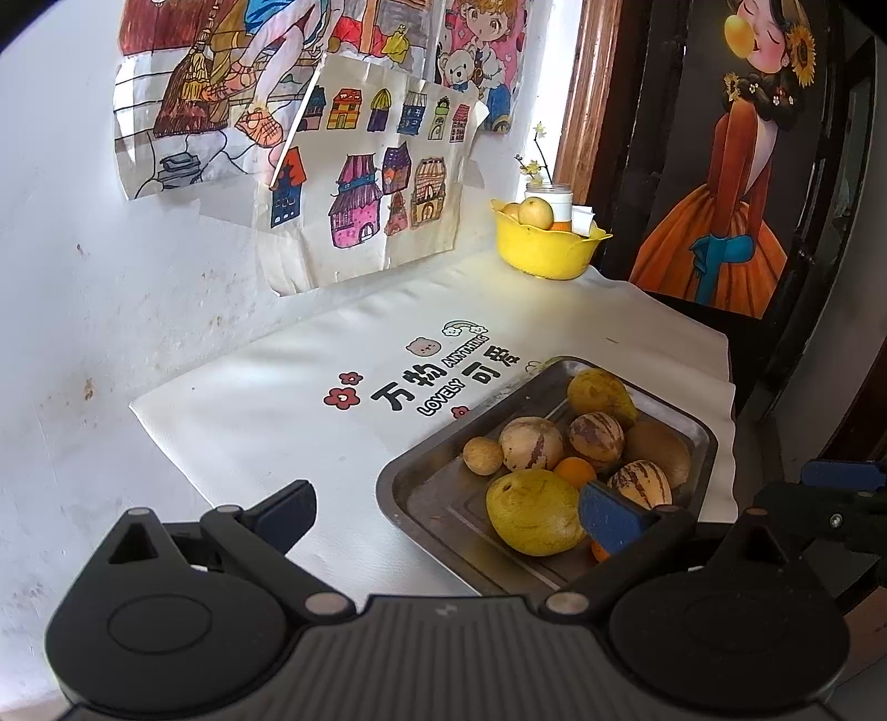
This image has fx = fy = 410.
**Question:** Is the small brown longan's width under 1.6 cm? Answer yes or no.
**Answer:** No.

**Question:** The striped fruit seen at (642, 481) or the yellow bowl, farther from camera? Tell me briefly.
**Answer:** The yellow bowl is deeper.

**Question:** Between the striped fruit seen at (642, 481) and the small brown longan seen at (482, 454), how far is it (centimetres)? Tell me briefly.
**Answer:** Best guess: 11.7 cm.

